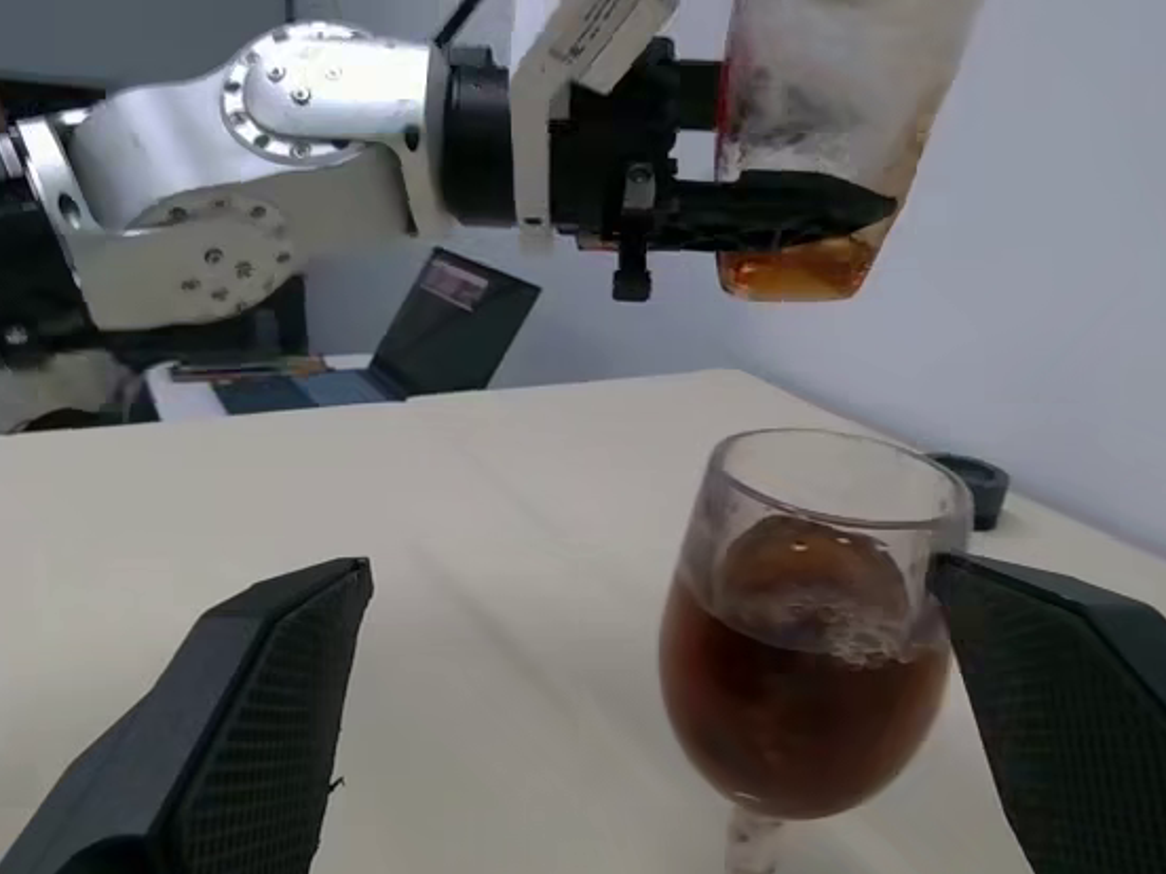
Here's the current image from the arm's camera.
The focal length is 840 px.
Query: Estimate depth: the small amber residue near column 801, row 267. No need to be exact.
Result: Roughly 0.28 m from the viewpoint.
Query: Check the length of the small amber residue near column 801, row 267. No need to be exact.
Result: It's 0.05 m long.
